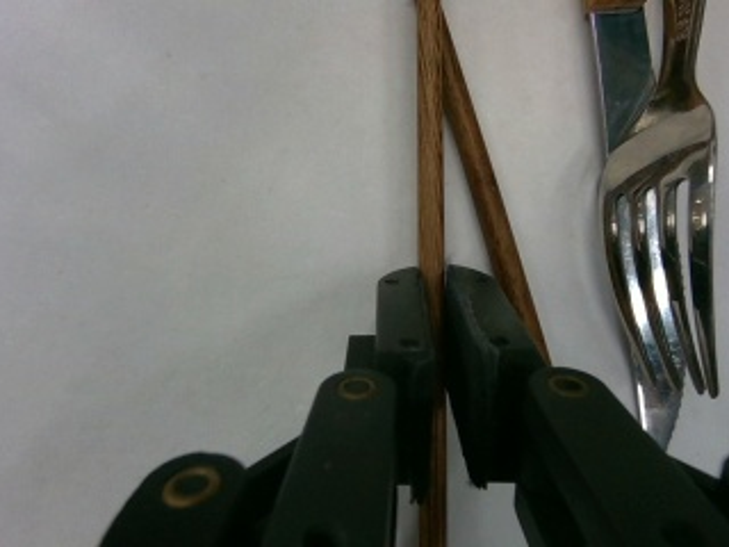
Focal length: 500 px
**The wooden-handled fork at (666, 194) is how far from pixel (536, 352)? Use millimeters.**
Roughly 53mm.

**What's the distance to pixel (579, 92) from the camera position? Use millimeters.**
The camera is 115mm from pixel (579, 92).

**Pixel (618, 238) to pixel (167, 33), how far? Use millimeters.**
Around 111mm.

**Distance, pixel (579, 92) to pixel (424, 281)? Use millimeters.**
Around 62mm, point to point.

**how far between pixel (181, 137) and pixel (568, 245)
Use millimeters.**
Close to 91mm.

